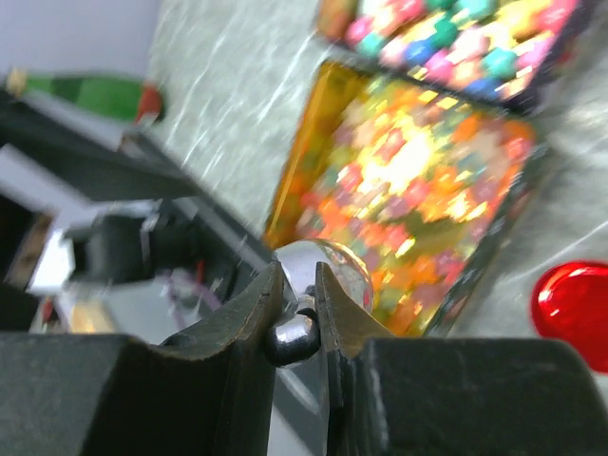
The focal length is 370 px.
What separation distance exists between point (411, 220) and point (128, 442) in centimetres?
27.5

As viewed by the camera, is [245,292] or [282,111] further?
[282,111]

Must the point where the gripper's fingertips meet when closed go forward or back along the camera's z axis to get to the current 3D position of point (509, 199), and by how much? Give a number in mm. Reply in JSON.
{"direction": "forward", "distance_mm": 59}

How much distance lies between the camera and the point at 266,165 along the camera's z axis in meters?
0.416

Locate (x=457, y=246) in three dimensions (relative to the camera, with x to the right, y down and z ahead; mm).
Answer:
(104, 15, 266)

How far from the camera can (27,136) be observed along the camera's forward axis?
166mm

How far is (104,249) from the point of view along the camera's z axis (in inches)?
15.83

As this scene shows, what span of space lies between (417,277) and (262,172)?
0.216m

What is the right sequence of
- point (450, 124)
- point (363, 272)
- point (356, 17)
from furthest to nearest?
point (356, 17) → point (450, 124) → point (363, 272)

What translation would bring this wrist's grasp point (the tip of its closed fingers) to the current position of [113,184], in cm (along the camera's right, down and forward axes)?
(-9.9, -4.0, 4.6)

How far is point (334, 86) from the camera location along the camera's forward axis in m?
0.303

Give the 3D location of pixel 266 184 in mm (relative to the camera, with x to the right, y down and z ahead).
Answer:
(-50, -46, 417)

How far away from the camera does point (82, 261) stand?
0.401 metres

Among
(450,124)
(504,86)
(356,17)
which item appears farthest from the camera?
(356,17)

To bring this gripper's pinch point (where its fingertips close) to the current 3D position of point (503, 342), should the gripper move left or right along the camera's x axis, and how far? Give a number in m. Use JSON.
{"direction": "right", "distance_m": 0.023}

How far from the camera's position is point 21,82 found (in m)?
0.450

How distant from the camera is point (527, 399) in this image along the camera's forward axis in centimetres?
3.0

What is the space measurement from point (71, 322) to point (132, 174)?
744mm

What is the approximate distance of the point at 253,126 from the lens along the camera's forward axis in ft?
1.405

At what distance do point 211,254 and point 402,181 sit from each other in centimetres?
29.0

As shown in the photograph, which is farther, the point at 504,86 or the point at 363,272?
the point at 504,86

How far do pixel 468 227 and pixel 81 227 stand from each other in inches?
15.37

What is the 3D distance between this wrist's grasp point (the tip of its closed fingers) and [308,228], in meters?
0.211

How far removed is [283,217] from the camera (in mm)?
348

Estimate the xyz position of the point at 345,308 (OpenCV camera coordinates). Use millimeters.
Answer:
(9, 21, 96)

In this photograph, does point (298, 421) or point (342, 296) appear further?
point (298, 421)

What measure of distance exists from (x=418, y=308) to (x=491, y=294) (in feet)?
0.177
